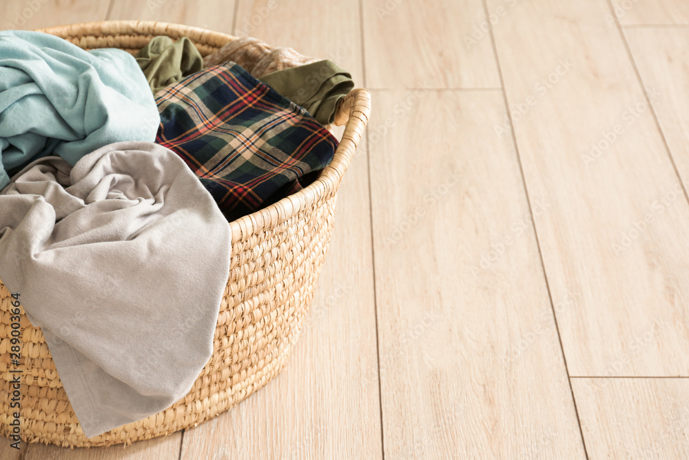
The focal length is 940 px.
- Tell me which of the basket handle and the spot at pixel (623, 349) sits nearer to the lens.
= basket handle
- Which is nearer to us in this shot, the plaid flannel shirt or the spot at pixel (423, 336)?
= plaid flannel shirt
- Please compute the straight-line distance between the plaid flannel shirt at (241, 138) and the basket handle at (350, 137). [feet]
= 0.5
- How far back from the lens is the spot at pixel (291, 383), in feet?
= 4.4
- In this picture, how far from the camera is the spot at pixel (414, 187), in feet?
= 5.4
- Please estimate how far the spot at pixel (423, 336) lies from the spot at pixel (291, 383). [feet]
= 0.7
